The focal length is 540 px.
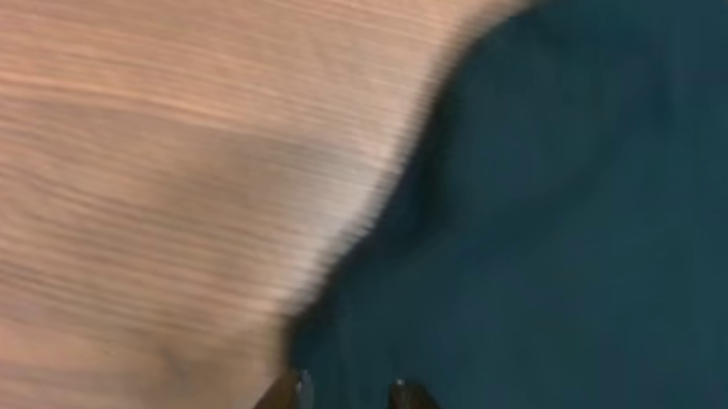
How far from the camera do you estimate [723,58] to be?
0.771ft

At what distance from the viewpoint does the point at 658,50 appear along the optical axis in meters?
0.231

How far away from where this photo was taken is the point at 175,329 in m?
0.191

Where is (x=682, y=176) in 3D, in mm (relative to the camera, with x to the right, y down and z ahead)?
(133, -12, 224)

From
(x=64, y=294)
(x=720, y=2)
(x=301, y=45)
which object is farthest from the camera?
(x=720, y=2)

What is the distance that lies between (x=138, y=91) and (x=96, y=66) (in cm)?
1.9

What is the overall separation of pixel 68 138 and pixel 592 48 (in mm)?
213

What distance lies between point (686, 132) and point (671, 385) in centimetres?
10.4

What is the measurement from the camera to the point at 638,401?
20.7 cm

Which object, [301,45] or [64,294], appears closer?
[64,294]

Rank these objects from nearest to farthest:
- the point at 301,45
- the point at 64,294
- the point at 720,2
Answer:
the point at 64,294 < the point at 301,45 < the point at 720,2

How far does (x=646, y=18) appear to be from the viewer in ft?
0.760

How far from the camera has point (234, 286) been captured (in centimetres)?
19.6

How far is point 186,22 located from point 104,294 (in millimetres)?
109

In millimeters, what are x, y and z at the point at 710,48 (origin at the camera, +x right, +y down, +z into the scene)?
(151, -68, 235)

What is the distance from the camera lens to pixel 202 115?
204mm

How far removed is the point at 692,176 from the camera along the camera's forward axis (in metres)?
0.225

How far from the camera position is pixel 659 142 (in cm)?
22.5

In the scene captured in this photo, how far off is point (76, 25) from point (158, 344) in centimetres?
12.6

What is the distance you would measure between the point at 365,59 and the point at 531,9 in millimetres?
76

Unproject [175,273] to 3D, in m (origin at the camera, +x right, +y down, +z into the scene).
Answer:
(-0.069, 0.025, 0.194)

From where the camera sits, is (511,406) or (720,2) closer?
(511,406)
